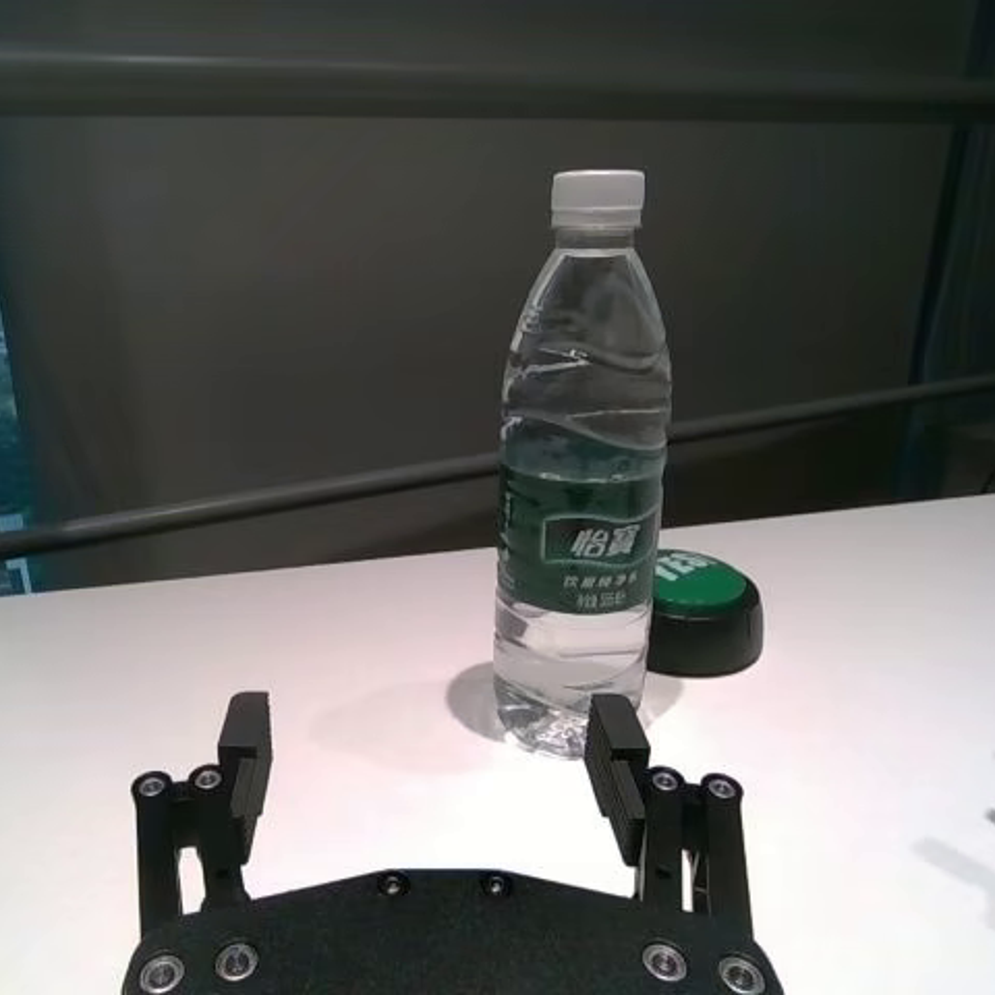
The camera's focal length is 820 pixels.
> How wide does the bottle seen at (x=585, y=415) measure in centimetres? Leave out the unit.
5.8
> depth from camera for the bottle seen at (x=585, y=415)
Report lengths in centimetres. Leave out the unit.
28.5
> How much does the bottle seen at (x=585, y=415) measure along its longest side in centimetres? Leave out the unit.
22.6
